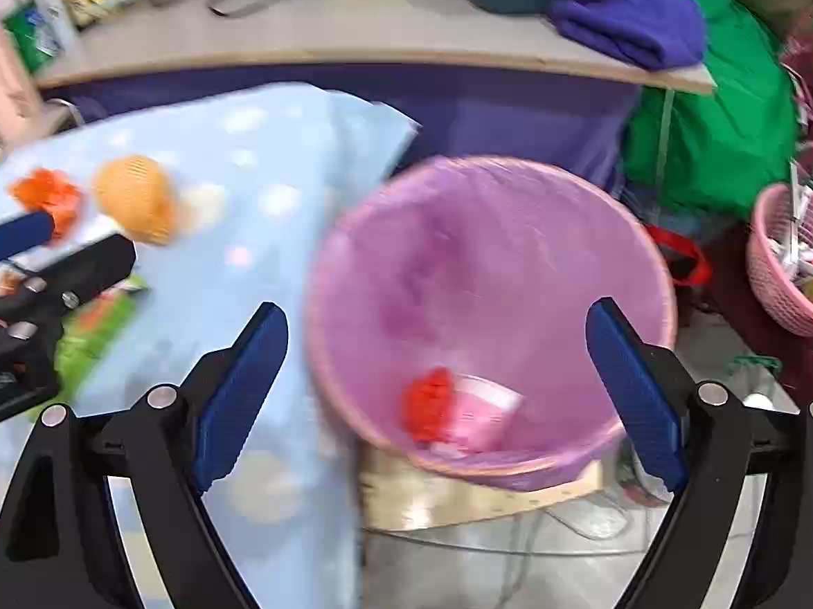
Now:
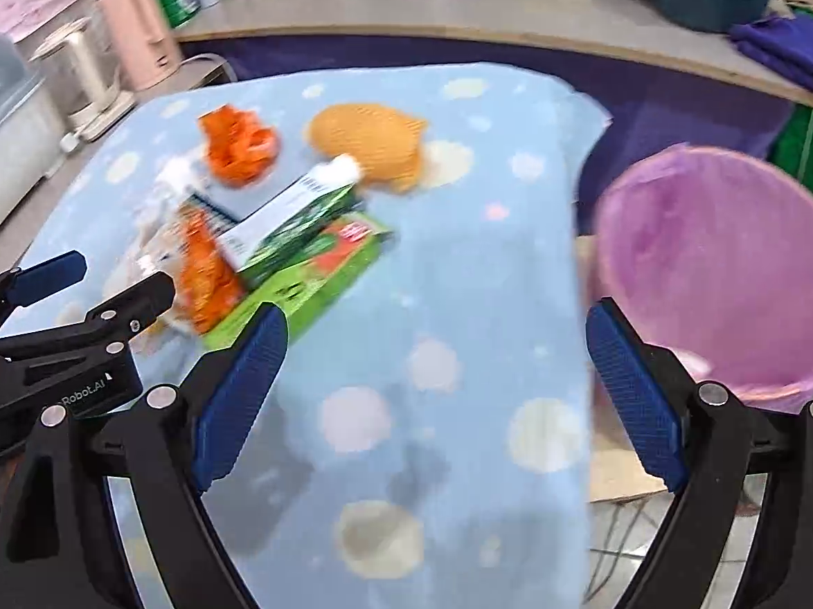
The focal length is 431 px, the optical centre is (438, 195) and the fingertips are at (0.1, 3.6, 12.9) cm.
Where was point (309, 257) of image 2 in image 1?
[78, 316]
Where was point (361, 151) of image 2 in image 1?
[115, 210]
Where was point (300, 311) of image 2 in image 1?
[72, 368]
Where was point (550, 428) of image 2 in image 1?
[268, 479]
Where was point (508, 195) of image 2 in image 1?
[254, 236]
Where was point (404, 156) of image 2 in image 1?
[147, 212]
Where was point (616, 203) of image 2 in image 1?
[342, 236]
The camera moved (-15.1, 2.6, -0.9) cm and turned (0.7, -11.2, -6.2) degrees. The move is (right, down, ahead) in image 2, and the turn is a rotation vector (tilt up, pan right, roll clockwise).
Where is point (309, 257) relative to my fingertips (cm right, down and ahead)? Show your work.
Match in image 1: (78, 316)
Lens distortion: too large to triangulate
Depth by eye ≈ 30.5 cm
Right of the camera ≈ -9.5 cm
Down from the camera ≈ 4.6 cm
From the fingertips = (right, down, depth) − fingertips = (-9.5, 4.6, 30.5) − (0.1, 3.6, 12.9) = (-9.6, 1.0, 17.6) cm
Between the fingers? no
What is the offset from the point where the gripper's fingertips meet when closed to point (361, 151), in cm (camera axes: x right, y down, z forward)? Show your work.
Match in image 1: (115, 210)
Lens distortion: too large to triangulate
Depth by eye ≈ 35.6 cm
Right of the camera = (x − centre x) × depth ÷ focal length = (361 − 438) × 35.6 ÷ 431 = -6.4 cm
Down from the camera = (y − centre y) × depth ÷ focal length = (151 − 195) × 35.6 ÷ 431 = -3.6 cm
From the fingertips = (right, down, depth) − fingertips = (-6.4, -3.6, 35.6) − (0.1, 3.6, 12.9) = (-6.5, -7.2, 22.7) cm
Between the fingers? no
